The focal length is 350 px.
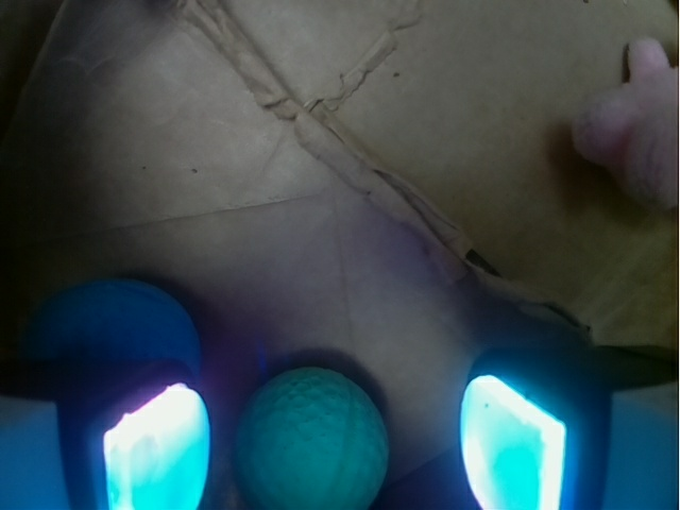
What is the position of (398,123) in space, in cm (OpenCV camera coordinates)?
(1.9, -3.4, 8.7)

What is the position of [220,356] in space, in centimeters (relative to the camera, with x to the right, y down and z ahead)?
(-3.1, 2.9, 10.5)

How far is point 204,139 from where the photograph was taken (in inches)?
3.31

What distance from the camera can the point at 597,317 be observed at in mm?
102

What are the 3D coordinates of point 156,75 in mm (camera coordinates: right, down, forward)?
(-38, -42, 78)

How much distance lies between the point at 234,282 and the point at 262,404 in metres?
0.03

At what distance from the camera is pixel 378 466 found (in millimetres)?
85

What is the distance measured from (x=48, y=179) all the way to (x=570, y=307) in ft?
0.49

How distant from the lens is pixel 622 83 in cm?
8.4

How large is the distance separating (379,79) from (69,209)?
87mm

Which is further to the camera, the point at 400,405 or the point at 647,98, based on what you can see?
the point at 400,405

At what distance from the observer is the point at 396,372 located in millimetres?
105

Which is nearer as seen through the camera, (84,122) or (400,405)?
(84,122)

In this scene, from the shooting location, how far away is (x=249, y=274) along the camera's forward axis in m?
0.10

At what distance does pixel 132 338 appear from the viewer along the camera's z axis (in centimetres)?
7.5

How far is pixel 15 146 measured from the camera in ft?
0.26

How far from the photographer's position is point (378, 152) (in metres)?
0.09

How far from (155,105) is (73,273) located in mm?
53

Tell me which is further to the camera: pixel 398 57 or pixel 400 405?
pixel 400 405

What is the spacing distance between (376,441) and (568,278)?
72 mm

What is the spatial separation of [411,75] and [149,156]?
0.07 m
